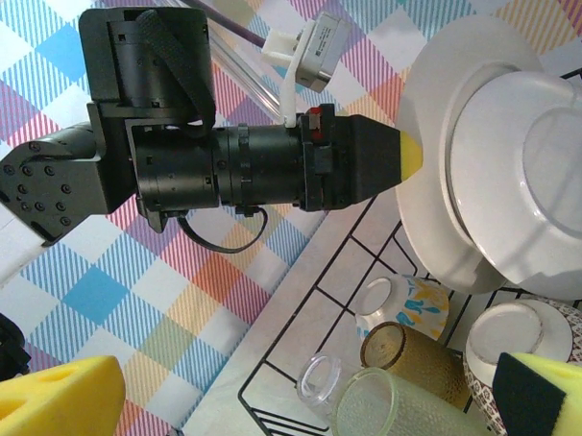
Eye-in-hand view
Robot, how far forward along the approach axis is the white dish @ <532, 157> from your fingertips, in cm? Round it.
24

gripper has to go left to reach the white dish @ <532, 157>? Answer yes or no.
No.

